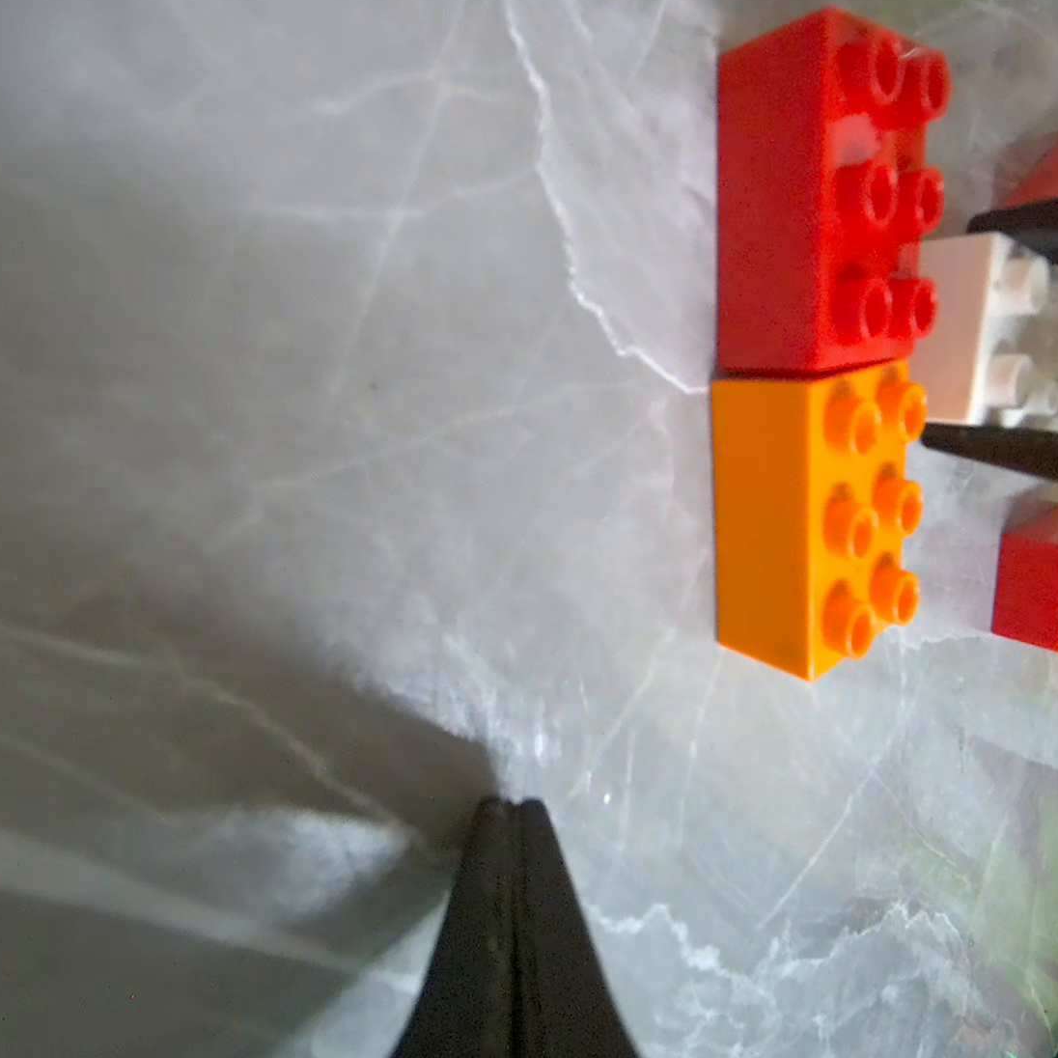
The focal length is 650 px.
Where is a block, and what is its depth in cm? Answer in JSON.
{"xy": [830, 91], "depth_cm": 9.5}
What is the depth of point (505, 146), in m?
0.085
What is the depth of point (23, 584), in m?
0.061
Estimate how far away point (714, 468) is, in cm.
11.8
